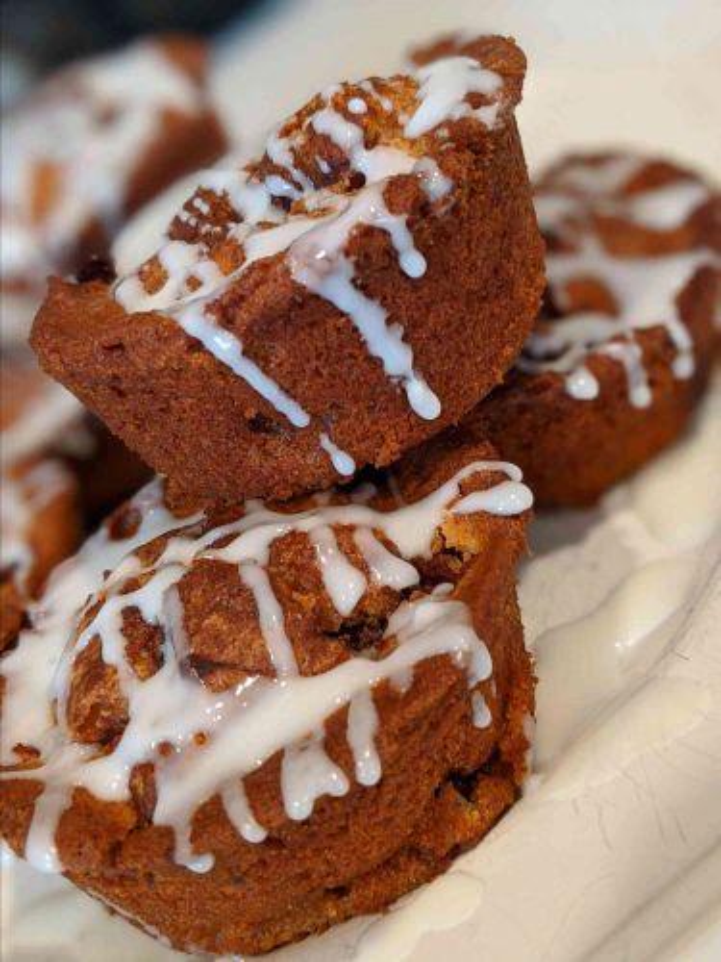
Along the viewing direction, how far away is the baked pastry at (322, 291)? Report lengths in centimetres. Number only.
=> 21.0
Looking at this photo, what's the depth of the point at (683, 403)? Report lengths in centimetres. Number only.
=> 27.1
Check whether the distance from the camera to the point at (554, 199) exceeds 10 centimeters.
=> Yes
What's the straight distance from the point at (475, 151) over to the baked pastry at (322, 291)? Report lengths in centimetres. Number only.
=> 2.7
